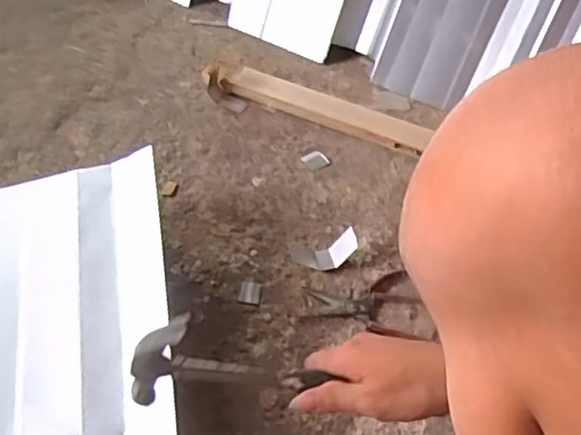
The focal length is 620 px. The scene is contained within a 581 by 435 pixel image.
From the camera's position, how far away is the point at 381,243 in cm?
76.1

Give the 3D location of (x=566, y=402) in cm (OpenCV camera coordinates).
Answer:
(8.3, 5.6, 18.7)

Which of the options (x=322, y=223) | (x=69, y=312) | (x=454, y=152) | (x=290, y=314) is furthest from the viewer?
(x=322, y=223)

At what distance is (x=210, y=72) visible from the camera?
0.908 m

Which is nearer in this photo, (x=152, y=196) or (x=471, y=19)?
(x=152, y=196)

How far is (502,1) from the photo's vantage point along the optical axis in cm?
84.0

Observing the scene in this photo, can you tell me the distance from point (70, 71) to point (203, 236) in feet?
1.275

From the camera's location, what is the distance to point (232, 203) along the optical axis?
80.1 cm

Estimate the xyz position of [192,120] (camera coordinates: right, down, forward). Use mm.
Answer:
(-140, -139, 884)

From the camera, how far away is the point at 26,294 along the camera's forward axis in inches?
25.39

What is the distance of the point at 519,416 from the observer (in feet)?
0.672

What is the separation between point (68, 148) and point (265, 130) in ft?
0.903

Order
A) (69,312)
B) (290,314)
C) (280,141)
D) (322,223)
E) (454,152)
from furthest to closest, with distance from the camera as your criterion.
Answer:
(280,141), (322,223), (290,314), (69,312), (454,152)

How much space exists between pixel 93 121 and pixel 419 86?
480 millimetres

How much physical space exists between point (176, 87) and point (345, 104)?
258mm

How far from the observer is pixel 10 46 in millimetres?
993

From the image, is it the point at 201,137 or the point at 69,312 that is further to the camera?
the point at 201,137

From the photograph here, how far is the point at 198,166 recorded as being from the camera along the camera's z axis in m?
0.836

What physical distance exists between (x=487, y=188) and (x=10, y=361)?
1.854 feet

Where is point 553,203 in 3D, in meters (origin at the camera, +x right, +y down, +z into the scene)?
(0.069, -0.004, 0.161)

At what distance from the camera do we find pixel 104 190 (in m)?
0.722

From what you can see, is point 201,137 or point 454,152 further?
point 201,137

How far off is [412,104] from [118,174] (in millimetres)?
433
